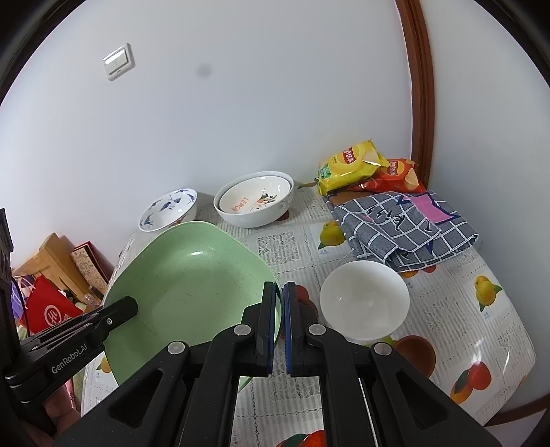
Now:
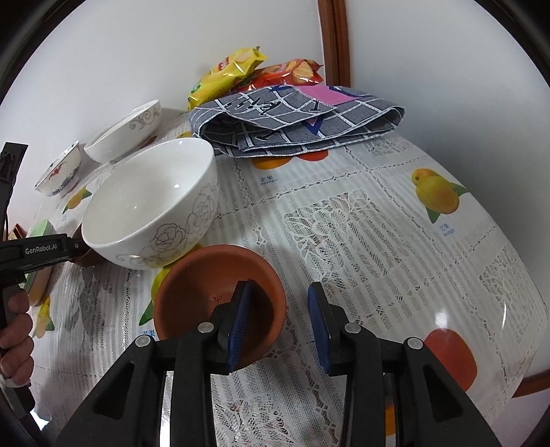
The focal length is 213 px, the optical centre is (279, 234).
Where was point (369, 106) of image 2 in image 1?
[459, 232]
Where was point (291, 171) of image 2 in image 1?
[419, 281]
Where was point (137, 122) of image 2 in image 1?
[284, 203]
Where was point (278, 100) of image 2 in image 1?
[403, 213]
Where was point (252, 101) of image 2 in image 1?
[386, 213]
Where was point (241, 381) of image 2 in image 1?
hidden
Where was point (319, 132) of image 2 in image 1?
[432, 252]
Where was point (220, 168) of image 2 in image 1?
hidden
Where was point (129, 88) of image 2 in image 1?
[250, 151]
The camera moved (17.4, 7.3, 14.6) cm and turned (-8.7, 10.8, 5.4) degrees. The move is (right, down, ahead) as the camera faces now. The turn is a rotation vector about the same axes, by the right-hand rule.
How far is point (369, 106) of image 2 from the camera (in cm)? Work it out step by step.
Same point in image 1: (459, 232)
Lens distortion: too large to triangulate
Depth by eye ≈ 21.0 cm
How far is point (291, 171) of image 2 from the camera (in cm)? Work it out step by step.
Same point in image 1: (419, 281)
Lens distortion: too large to triangulate
Depth by eye ≈ 20.4 cm
